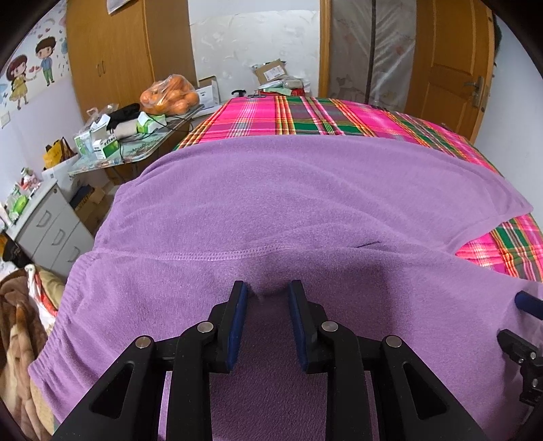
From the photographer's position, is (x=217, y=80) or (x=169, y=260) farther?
(x=217, y=80)

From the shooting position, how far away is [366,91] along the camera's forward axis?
1.359 m

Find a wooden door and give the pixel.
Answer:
(451, 84)

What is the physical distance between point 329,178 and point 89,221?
1588 mm

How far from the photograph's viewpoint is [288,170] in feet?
0.672

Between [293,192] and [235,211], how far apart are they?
5.4 cm

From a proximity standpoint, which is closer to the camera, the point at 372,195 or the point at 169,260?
the point at 169,260

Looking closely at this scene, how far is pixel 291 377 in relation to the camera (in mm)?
91

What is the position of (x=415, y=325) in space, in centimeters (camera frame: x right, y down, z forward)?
(8.9, 5.6, 9.7)

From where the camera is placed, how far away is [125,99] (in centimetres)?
86.2

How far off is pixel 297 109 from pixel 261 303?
0.400 meters

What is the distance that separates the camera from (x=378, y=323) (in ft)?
0.338

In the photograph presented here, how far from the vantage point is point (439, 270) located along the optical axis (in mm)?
115

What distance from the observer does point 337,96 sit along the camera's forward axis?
1448 mm

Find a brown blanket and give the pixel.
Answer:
[17,332]

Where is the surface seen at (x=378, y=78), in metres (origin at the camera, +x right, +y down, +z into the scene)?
(0.913, -1.311, 1.237)

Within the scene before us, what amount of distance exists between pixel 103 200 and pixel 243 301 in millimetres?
1687

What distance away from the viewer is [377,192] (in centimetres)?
18.6

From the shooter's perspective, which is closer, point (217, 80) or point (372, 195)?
point (372, 195)
